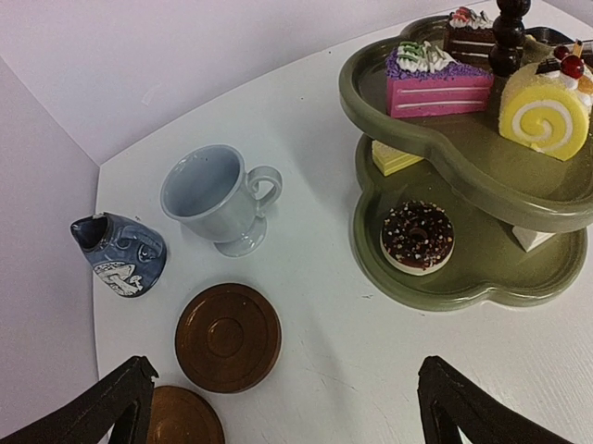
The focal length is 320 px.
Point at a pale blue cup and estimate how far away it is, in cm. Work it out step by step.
Pixel: (208, 191)
Endpoints: (170, 172), (265, 219)
Apparent size = √((265 − 170)² + (219 − 172)²) = 106 px
True size ≈ 11.0 cm
Distance from the camera = focal length × true size / apparent size = 320 × 11.0 / 106 = 33.2 cm
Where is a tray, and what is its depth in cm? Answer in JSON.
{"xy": [488, 267], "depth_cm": 24.5}
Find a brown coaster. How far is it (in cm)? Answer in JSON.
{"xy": [227, 337], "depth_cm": 28.3}
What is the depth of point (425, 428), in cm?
8.2
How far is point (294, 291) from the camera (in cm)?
29.7
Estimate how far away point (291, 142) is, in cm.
41.1
